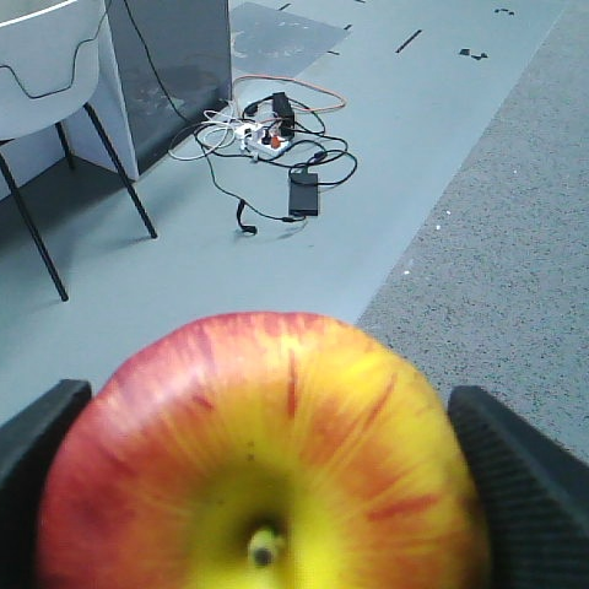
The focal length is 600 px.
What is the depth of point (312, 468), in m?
0.091
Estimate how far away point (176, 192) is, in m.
2.120
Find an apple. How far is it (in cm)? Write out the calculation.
Pixel: (265, 450)
Opposite edges: (60, 450), (459, 450)
Span in pixels = 459 - 60 = 399 px
Actual span ≈ 6.2 cm
Depth = focal length × actual span / span in pixels = 600 × 6.2 / 399 = 9.3 cm
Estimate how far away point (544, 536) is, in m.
0.077
